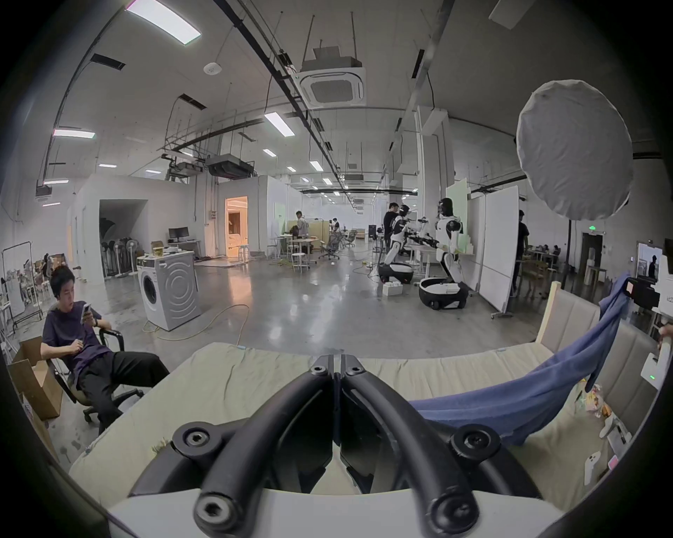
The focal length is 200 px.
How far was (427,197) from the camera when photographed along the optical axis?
202.70 inches

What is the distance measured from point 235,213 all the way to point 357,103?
5.740 metres

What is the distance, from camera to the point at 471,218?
10.758 feet

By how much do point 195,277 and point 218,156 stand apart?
5111mm

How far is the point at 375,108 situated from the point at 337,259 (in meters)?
4.964

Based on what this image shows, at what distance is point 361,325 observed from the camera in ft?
7.404

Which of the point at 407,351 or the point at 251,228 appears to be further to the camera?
the point at 251,228

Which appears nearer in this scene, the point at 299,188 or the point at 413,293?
the point at 413,293

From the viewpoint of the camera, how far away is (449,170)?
4932mm

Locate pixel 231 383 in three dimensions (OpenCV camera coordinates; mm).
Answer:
(-428, 465, 658)

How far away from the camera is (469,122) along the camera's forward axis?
442.3 cm

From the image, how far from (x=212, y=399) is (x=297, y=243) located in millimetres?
5392

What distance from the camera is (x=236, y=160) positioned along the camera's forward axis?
5.347 metres

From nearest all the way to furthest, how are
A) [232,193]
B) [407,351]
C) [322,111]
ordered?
[407,351] < [322,111] < [232,193]

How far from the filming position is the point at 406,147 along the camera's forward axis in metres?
5.806

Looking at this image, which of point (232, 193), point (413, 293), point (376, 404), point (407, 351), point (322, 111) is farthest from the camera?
point (232, 193)

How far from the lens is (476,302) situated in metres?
2.709

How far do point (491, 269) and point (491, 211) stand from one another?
0.938 meters

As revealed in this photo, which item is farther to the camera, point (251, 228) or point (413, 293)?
point (251, 228)

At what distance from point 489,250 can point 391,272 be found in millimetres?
1848

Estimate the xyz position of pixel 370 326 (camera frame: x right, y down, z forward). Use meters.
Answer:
(0.392, 0.653, 2.236)

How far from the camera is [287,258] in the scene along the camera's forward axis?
6017 mm

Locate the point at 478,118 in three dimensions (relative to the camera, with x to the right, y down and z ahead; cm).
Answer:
(445.1, -473.9, 397.9)
